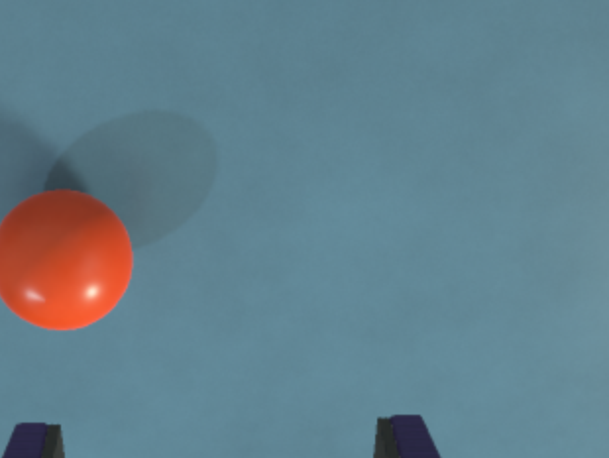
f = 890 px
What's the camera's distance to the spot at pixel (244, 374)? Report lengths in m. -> Approx. 0.322 meters
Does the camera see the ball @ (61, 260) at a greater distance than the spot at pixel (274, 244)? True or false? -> False
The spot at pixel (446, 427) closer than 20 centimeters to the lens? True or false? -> False
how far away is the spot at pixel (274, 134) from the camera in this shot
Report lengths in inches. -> Approx. 10.7 inches
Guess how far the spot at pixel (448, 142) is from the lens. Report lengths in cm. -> Approx. 27.6 centimeters
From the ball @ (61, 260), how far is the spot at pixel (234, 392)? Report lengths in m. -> Approx. 0.105 meters
